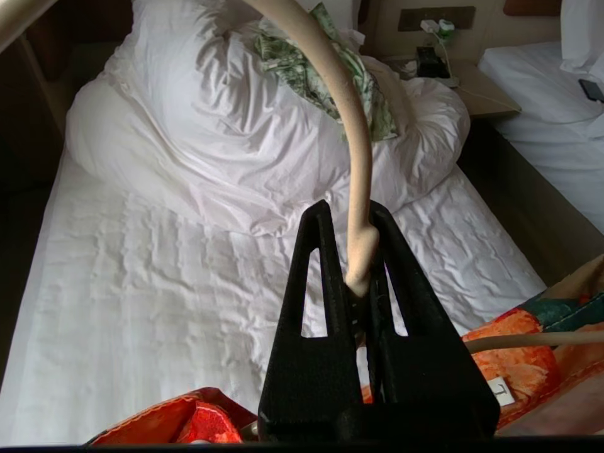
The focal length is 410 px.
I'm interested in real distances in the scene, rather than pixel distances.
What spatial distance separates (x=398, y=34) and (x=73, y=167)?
1.467 meters

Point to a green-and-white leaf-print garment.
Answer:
[308, 68]

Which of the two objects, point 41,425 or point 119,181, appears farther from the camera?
point 119,181

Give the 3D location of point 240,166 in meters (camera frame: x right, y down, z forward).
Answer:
(-0.144, -0.141, 0.958)

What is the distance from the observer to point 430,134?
3.729 ft

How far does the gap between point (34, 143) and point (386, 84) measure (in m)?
1.529

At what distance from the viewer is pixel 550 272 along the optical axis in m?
1.742

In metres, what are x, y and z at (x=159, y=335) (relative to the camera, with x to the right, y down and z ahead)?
(-0.295, 0.224, 0.839)

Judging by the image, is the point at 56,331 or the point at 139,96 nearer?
the point at 56,331

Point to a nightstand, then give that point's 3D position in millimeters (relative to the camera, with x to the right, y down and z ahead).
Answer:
(471, 89), at (770, -626, 1836)

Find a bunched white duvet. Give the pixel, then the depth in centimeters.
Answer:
(207,138), 93.6 centimeters

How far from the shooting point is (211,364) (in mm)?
800

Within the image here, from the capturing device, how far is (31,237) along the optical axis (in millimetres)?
1767

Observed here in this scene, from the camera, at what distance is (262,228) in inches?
39.83

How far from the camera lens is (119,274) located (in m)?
0.943

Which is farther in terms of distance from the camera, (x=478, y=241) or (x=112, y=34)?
(x=112, y=34)

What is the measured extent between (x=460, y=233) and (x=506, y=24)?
148.1cm

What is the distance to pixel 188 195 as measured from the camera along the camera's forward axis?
1033 mm

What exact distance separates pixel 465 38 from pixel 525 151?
2.089 feet

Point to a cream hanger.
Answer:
(355, 145)

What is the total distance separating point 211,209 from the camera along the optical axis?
1024 mm
